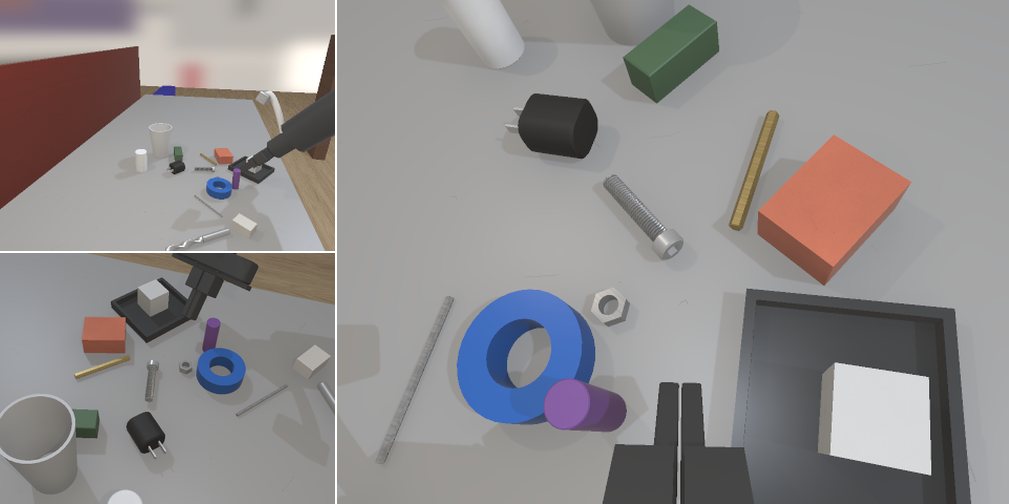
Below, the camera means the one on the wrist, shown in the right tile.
measured distance the tray at <792, 396> to the cylinder at <583, 407>: 9.1 centimeters
viewer distance to the cube at <876, 417>: 15.5 centimeters
point-to-point distance the spot at pixel <886, 192>–the spot at pixel <496, 424>: 21.3 centimeters
the block at <830, 208> distance to camera: 19.8 centimeters
